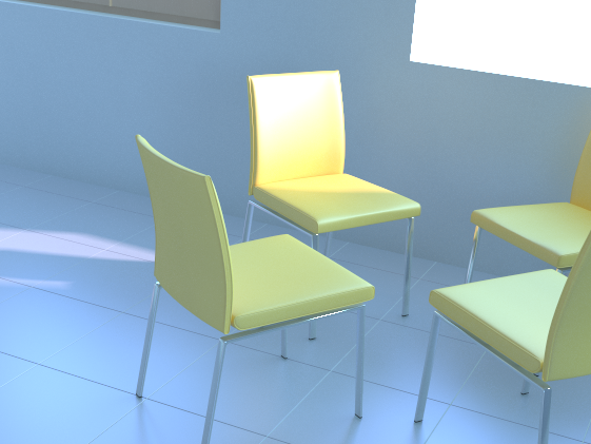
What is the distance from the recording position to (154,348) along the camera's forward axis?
2.68 metres

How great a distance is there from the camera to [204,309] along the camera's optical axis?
82.7 inches

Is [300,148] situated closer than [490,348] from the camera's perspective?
No

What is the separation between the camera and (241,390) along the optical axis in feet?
8.15

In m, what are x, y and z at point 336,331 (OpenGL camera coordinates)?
(0.13, -0.34, -2.85)

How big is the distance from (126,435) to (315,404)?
50cm

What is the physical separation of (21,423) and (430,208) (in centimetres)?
169

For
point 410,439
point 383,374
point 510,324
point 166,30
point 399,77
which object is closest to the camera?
point 510,324

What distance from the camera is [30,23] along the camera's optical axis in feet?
13.0

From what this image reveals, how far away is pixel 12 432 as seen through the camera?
224 cm

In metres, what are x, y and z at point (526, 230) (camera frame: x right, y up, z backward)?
(0.67, -0.02, -2.69)

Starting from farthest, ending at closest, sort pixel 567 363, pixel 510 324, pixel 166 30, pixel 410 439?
1. pixel 166 30
2. pixel 410 439
3. pixel 510 324
4. pixel 567 363

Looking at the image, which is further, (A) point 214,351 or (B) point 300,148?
(B) point 300,148

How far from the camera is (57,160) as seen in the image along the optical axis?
410 cm

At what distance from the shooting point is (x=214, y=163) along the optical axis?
12.3 ft

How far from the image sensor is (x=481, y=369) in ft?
8.76

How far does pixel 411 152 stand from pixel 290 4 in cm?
69

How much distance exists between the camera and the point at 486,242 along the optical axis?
3.33 meters

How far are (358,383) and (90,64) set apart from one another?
6.90ft

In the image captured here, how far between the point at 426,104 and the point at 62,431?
1.72 meters

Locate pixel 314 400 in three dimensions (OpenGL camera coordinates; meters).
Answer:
(0.05, -0.47, -2.46)

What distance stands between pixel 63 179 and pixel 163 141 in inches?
21.9

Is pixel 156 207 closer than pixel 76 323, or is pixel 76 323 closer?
pixel 156 207
